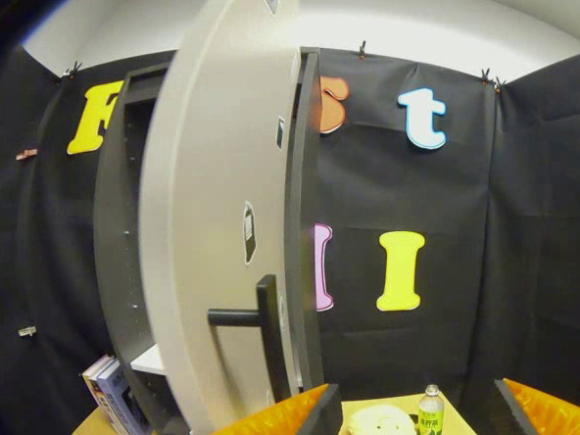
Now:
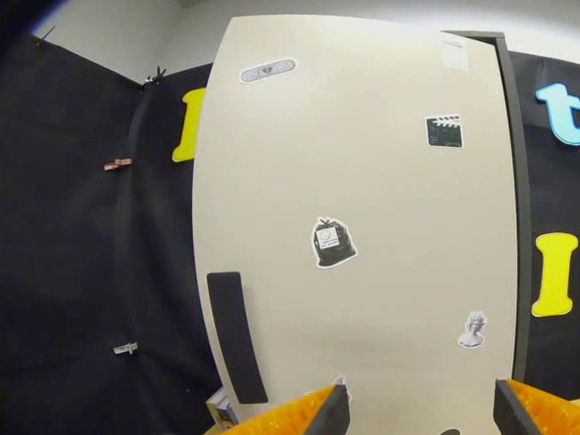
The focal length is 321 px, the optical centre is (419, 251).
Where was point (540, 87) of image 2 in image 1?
[404, 92]
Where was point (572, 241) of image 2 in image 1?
[418, 240]
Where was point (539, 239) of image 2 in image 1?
[382, 237]
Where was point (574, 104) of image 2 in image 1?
[438, 109]
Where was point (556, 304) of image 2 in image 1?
[403, 299]
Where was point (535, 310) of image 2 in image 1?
[380, 304]
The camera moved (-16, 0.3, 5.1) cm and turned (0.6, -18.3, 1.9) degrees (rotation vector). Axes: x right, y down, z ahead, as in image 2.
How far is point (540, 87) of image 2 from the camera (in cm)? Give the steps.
Same point in image 1: (404, 92)
Lens distortion: too large to triangulate
Depth ≈ 87.7 cm
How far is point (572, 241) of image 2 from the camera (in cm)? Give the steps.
Same point in image 1: (418, 240)
Lens distortion: too large to triangulate
Depth ≈ 91.8 cm
